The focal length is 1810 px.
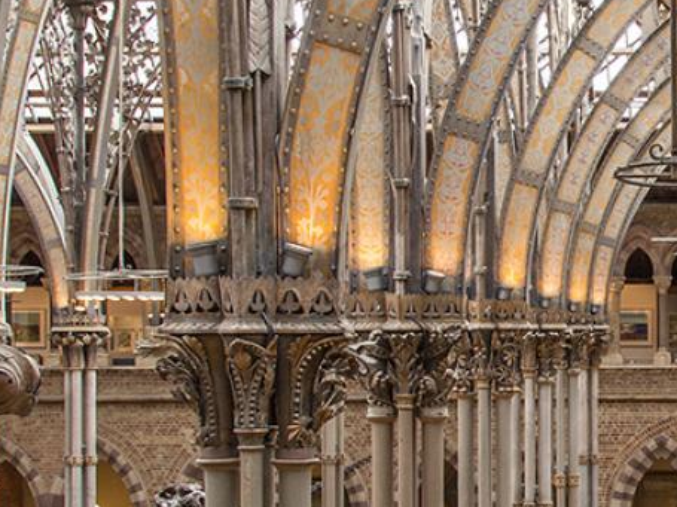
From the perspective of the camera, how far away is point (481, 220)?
54.9 feet

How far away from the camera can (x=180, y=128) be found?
8466 millimetres

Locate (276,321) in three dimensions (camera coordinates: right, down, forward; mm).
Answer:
(-267, 308, 8301)

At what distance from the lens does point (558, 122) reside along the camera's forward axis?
637 inches

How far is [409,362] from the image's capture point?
12.0m

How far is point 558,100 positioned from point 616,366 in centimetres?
1699

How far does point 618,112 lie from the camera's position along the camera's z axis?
18449 millimetres

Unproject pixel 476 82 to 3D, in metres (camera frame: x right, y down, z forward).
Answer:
(0.95, -1.18, 12.51)

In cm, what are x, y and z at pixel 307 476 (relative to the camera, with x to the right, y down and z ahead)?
(-14, 105, 867)

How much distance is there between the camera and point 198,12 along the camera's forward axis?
8.34 meters

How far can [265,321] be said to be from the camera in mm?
8279

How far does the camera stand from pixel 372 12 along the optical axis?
8.68 m

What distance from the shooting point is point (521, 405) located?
20666 millimetres
